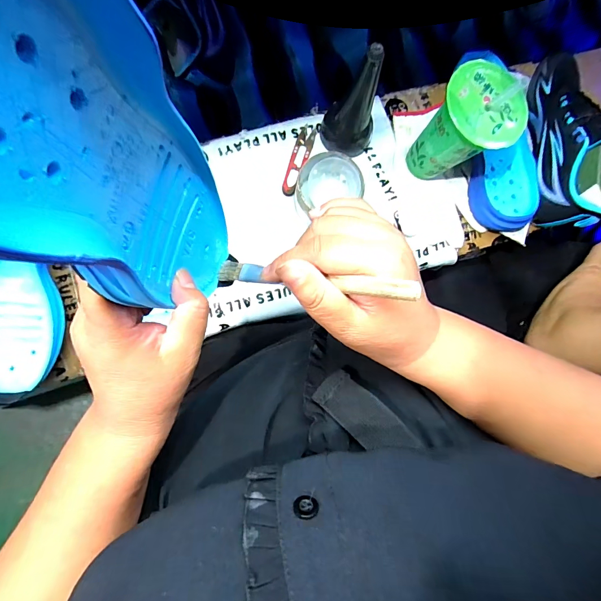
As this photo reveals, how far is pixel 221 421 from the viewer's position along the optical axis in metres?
0.286

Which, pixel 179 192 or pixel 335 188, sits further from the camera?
pixel 335 188

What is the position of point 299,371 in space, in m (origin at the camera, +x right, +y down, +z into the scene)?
(-0.001, 0.058, 0.284)

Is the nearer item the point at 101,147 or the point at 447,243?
the point at 101,147

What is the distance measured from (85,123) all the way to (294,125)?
1.355 ft

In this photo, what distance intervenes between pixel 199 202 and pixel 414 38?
1.916 feet

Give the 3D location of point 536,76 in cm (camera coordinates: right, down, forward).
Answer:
(33.9, -32.2, 49.9)

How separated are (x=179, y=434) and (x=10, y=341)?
24.7 centimetres

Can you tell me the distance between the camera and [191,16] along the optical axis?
0.479 meters

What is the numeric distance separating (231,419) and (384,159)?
0.403 m

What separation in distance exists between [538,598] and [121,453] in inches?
8.80

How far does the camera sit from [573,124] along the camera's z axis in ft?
1.457

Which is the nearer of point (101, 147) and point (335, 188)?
point (101, 147)

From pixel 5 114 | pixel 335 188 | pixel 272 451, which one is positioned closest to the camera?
pixel 5 114

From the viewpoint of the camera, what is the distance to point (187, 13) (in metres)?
0.476

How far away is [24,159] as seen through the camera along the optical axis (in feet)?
0.310

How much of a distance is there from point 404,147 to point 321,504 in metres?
0.471

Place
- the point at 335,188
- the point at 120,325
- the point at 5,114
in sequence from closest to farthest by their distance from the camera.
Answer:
the point at 5,114, the point at 120,325, the point at 335,188

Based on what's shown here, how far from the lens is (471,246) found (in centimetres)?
49.9

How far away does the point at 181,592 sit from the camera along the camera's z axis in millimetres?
146

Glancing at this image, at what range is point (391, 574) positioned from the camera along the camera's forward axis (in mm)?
147

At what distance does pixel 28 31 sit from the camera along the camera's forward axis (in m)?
0.085

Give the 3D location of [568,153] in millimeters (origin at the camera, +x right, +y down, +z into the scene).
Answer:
(344, -189, 446)
